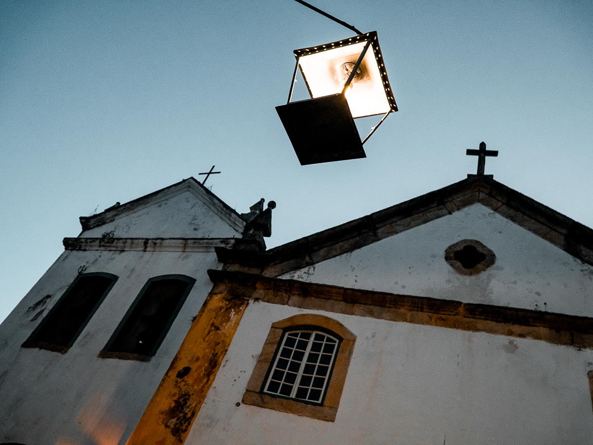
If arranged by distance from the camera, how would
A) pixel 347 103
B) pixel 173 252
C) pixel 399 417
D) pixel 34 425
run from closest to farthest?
pixel 347 103 < pixel 399 417 < pixel 34 425 < pixel 173 252

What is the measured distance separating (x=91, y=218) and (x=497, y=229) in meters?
10.2

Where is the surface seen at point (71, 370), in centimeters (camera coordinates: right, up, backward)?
(-428, -282, -860)

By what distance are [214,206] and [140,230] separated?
1966mm

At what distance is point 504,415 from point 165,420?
506cm

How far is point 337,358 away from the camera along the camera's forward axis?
23.6 feet

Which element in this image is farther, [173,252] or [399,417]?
[173,252]

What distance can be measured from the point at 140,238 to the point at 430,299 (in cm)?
710

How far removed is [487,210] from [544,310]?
2.41m

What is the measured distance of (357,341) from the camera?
7.35 meters

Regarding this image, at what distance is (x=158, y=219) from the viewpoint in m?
11.7

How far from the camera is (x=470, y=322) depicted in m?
7.19

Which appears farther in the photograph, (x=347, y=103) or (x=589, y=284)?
(x=589, y=284)

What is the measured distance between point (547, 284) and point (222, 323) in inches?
225

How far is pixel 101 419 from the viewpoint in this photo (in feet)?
25.3

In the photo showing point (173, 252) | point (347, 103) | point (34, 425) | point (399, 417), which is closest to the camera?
point (347, 103)

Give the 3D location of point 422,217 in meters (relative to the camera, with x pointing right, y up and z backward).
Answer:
(2.54, 0.10, -8.95)

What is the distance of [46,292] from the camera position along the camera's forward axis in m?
10.7

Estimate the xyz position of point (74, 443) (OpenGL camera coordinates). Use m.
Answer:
(-3.75, -3.72, -7.62)

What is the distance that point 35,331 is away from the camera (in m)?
9.69

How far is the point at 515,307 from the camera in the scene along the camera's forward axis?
284 inches

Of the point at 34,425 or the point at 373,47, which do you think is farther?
the point at 34,425

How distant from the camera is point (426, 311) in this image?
293 inches
